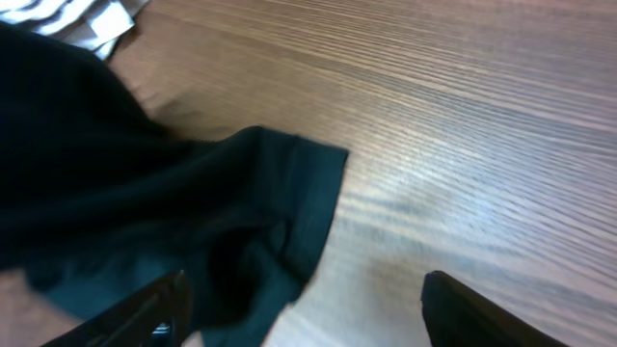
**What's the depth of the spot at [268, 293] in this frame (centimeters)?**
26.6

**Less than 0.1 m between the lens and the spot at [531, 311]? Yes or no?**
no

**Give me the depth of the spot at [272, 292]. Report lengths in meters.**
0.265

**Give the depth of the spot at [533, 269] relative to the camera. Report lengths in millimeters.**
210

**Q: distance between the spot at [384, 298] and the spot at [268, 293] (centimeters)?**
9.6

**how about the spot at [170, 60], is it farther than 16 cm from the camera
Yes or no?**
yes

